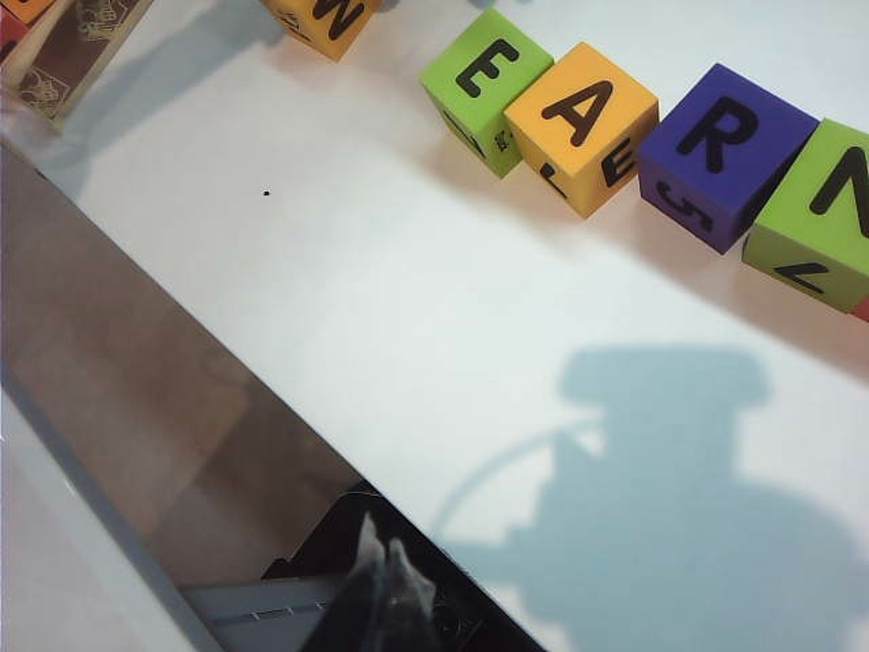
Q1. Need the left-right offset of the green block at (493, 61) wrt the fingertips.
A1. 2.8 cm right

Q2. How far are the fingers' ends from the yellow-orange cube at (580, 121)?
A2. 23.8 cm

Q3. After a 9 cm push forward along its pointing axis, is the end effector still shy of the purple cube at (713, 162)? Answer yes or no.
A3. yes

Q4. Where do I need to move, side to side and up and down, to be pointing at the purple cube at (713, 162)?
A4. 11.7 cm right, then 0.4 cm up

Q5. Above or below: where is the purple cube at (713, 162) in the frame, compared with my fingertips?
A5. above

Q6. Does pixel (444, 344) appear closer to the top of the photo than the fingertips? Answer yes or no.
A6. yes

